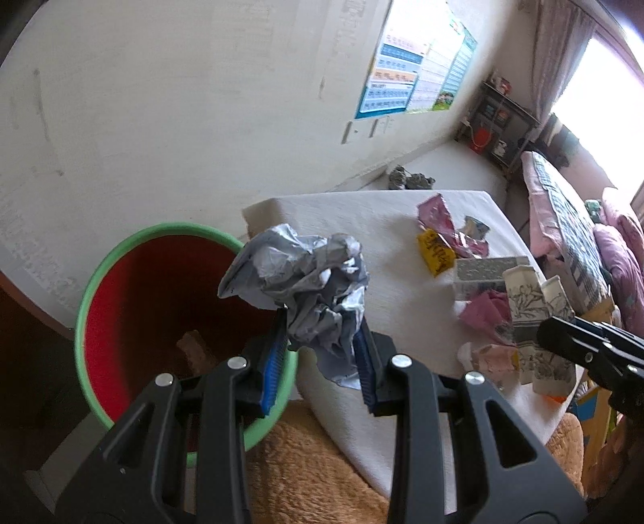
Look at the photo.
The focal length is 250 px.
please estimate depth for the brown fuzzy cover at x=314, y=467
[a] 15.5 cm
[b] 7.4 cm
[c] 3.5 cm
[a]
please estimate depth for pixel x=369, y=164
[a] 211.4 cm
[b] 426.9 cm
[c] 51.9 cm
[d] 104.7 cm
[d]
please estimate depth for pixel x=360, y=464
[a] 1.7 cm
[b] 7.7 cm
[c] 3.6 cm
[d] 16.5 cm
[d]
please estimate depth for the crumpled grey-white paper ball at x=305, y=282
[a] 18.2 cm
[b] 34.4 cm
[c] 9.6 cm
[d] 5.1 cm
[c]
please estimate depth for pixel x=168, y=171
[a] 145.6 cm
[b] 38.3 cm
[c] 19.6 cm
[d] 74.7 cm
[b]
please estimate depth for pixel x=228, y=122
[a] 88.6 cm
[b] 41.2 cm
[b]
